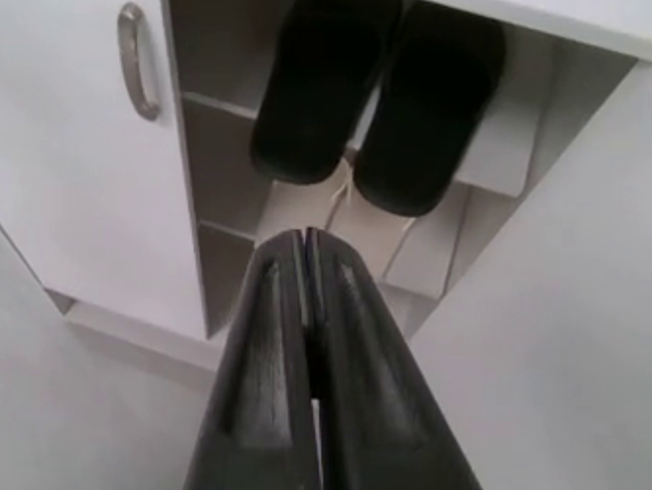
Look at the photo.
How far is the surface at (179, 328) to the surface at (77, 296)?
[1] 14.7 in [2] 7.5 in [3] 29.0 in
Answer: [2]
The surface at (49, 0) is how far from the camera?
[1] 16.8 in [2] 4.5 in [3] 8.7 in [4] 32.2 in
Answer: [1]
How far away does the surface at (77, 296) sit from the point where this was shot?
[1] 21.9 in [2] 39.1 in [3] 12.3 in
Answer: [2]
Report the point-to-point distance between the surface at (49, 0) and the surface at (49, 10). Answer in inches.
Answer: 0.4 in
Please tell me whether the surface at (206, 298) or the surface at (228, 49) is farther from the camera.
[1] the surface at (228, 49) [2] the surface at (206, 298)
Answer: [2]
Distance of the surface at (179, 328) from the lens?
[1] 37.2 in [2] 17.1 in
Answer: [1]
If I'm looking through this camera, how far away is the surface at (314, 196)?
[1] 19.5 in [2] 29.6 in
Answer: [2]
